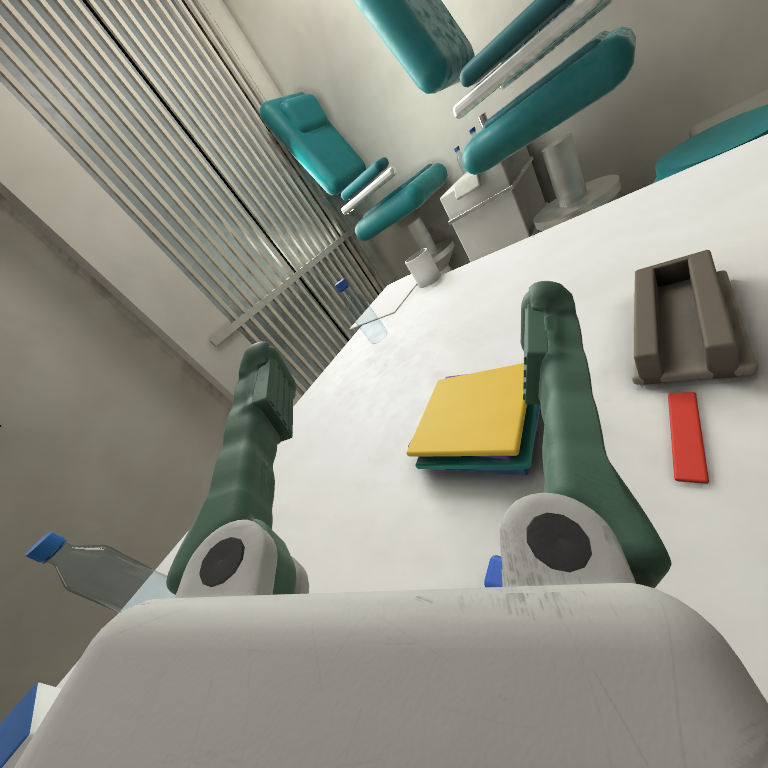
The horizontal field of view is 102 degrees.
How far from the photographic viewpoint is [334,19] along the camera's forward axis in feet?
5.931

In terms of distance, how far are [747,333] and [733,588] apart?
23.2 centimetres

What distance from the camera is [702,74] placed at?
1365 millimetres

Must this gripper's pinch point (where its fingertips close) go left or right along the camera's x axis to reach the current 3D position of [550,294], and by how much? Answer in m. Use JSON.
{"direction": "right", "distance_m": 0.051}

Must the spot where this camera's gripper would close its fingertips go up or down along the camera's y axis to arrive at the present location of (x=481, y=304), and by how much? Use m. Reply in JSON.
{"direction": "up", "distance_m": 0.146}

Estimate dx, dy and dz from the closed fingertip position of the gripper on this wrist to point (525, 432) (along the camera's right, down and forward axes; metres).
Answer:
(0.136, 0.067, 0.174)

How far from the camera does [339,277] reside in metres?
2.422

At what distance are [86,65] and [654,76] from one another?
9.202 ft

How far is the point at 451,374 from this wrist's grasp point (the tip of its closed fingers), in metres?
0.389

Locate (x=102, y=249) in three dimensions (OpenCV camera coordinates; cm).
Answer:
(-131.4, -62.8, 144.4)

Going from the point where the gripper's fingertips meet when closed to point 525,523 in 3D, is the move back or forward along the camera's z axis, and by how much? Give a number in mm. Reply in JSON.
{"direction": "back", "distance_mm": 80}

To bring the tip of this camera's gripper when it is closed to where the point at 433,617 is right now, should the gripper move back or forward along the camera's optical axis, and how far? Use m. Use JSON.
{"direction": "back", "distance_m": 0.096}

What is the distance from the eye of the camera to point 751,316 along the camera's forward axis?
29.0cm

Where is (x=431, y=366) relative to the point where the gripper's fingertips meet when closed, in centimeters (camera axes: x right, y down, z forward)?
(8.2, -1.4, 43.2)

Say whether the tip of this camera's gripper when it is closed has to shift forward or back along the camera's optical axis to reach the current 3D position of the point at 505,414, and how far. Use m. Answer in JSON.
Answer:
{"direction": "forward", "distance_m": 0.185}

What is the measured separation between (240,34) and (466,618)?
10.669 ft

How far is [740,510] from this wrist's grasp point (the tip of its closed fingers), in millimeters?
253

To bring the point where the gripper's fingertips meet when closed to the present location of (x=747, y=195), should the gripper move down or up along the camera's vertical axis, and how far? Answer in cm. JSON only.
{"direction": "up", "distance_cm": 23.7}

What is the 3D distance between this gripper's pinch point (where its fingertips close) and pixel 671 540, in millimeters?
235

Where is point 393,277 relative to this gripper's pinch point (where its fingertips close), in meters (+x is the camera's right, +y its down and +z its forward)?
(0.084, -0.975, 2.748)
